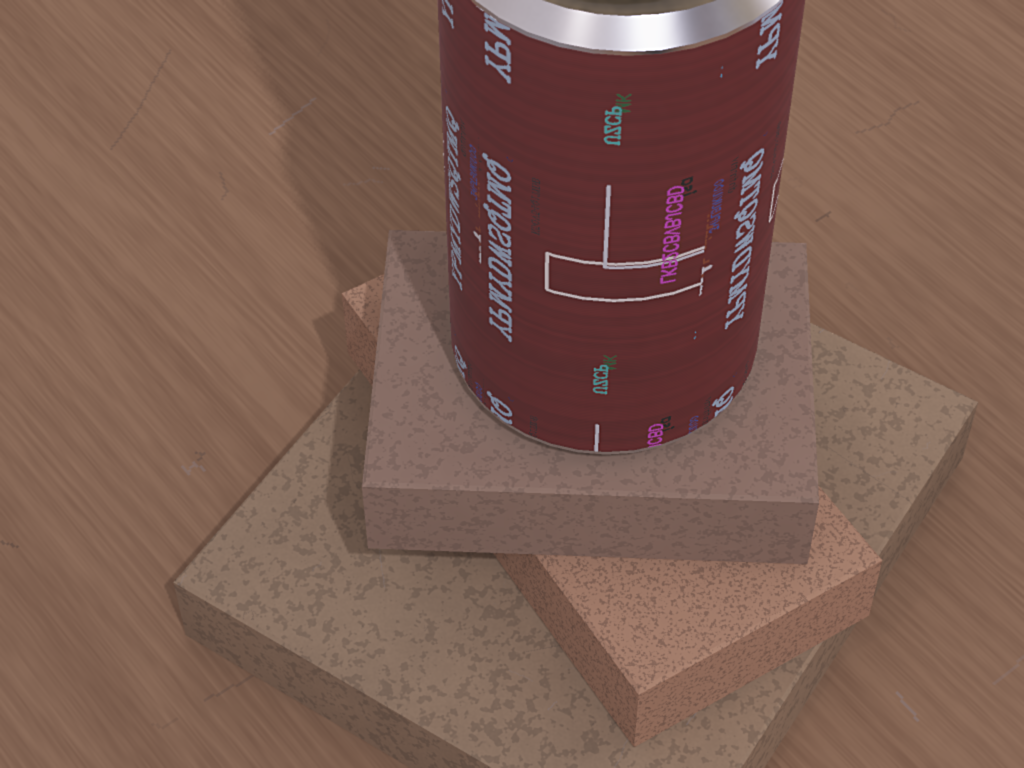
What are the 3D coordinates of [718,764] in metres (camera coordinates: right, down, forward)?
(0.044, 0.081, 0.467)

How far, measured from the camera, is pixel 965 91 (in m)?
0.625

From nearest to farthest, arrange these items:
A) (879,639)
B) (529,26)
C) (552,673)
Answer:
(529,26) → (552,673) → (879,639)

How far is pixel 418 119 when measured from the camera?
619mm

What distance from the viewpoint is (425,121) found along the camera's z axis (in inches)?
24.34

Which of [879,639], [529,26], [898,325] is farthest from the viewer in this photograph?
[898,325]

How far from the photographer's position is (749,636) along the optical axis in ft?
1.511

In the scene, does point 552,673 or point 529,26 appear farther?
point 552,673

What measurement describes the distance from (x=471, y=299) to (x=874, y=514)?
125mm

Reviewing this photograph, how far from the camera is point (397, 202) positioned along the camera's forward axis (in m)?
0.599

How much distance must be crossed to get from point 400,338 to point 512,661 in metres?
0.076

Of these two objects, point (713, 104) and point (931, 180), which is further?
point (931, 180)

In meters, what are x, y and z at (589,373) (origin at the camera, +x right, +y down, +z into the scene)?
(0.015, -0.002, 0.430)

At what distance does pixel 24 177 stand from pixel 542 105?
26.9cm

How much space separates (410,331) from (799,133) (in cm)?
18.2

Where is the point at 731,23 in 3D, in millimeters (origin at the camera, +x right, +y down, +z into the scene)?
(37, -60, 364)

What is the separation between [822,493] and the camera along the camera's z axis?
48.0 centimetres

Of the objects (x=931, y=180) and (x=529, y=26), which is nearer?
(x=529, y=26)

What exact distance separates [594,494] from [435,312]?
0.193 feet

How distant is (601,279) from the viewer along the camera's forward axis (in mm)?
408

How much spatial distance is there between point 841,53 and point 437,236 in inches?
7.51

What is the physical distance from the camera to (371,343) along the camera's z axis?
1.683ft

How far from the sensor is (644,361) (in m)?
0.428
